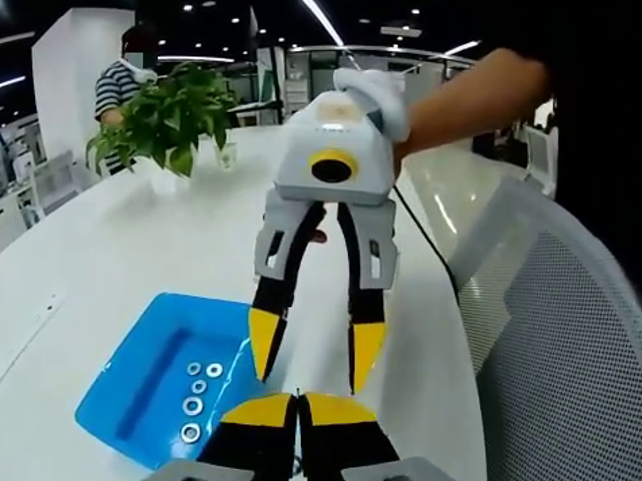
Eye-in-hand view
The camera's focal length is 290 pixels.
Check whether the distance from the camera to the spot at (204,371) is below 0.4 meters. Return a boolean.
True
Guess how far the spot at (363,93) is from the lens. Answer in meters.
About 0.156 meters
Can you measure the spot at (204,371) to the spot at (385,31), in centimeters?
About 626.8 centimeters
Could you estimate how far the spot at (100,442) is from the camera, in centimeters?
About 14.9 centimeters
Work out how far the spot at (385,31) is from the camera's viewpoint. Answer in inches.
About 177.1 inches
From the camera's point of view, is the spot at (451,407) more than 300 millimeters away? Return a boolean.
False
